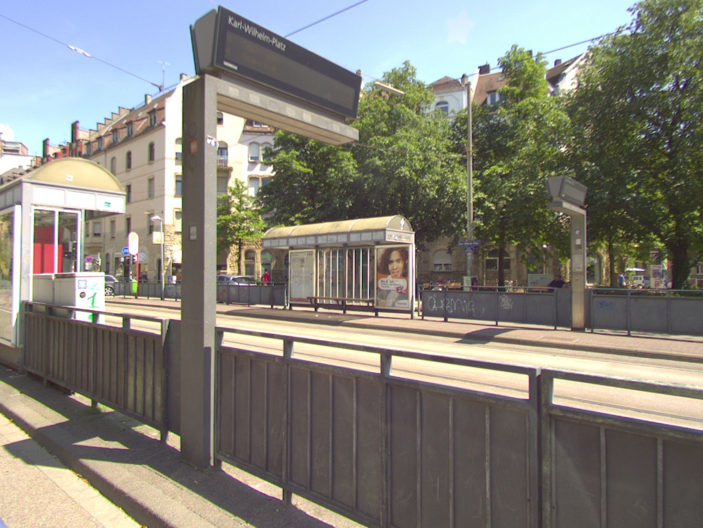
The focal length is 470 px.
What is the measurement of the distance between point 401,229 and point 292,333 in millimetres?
4082

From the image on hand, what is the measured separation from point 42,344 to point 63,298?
67 cm

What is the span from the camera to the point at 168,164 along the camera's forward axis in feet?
142

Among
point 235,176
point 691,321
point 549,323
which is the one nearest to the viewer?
point 691,321

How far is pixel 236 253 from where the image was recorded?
44963 millimetres

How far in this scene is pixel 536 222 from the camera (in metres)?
24.5

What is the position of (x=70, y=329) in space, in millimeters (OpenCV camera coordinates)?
(-2981, 677, 4826)

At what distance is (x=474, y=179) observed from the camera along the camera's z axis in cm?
2494

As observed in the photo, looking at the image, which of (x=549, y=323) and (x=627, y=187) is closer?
(x=549, y=323)

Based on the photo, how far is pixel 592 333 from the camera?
1023 cm

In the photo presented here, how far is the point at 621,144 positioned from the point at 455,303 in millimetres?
12957

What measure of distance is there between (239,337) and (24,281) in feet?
16.7

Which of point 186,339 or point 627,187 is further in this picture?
point 627,187

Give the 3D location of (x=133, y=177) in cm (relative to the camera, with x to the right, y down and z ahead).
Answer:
(-2263, -867, 4735)

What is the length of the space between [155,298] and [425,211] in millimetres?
14362

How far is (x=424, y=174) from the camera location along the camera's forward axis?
79.2 feet

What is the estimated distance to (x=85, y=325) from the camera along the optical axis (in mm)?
4480

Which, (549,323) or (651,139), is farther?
(651,139)

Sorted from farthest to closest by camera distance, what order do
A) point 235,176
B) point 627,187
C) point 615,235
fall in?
point 235,176 → point 615,235 → point 627,187

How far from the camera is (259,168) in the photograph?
150 ft

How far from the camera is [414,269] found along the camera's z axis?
1348 centimetres

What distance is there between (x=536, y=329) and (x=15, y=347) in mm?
10253

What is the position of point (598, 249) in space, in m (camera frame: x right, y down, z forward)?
(21.03, -1.21, 40.75)
